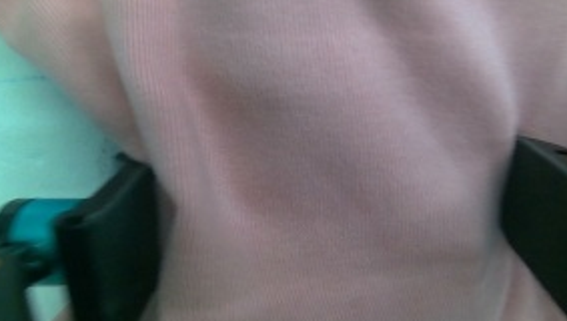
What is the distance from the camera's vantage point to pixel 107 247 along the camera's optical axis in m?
0.070

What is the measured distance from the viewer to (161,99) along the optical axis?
3.21 inches

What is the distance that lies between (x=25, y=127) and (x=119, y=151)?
27 mm

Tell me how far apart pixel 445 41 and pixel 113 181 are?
0.069m

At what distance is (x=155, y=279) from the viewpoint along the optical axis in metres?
0.087

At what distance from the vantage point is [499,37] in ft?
0.289

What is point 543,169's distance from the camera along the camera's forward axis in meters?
0.081

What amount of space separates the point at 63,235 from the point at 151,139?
0.024 metres

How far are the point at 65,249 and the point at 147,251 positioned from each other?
0.018 m

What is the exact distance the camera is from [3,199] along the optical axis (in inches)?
3.93

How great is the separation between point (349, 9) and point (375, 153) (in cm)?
2.9

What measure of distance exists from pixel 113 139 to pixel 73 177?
2.2cm

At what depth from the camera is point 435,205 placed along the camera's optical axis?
0.295ft

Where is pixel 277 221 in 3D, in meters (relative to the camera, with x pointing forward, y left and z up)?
(0.091, 0.001, -0.013)

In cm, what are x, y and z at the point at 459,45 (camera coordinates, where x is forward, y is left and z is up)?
(8.5, -3.5, 2.3)

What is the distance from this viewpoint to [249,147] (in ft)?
0.287

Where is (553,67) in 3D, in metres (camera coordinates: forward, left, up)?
(0.090, -0.058, 0.020)

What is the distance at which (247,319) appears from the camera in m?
0.091
